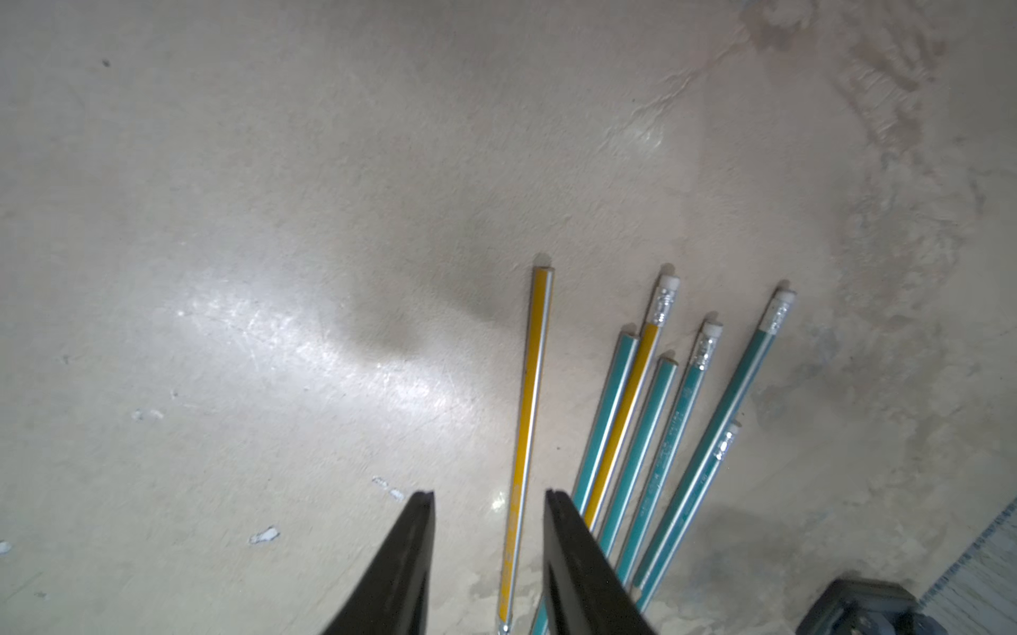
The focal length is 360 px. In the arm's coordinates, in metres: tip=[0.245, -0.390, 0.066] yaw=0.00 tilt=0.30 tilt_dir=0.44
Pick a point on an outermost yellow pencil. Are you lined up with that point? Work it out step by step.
Outermost yellow pencil: pixel (528, 396)
Going straight down, the gripper lands at: (462, 407)
Error right in the picture ~ 0.026 m
Error up in the picture ~ 0.002 m
Picture right, in the arm's axes = (cos(yaw), sin(yaw)) = (cos(0.00), sin(0.00)) = (1.000, 0.000)
Picture up, in the arm's axes = (-sin(yaw), cos(yaw)) = (0.000, 1.000)
Move = error right * picture right + error up * picture up = 0.026 * (1.000, 0.000) + 0.002 * (0.000, 1.000) = (0.026, 0.002) m
Goal = tip + move = (0.245, -0.390) + (0.026, 0.002) = (0.271, -0.388) m
Length of the move = sqrt(0.026**2 + 0.002**2) = 0.026 m
Lined up (within 0.02 m)? 0.026 >= 0.02, so no
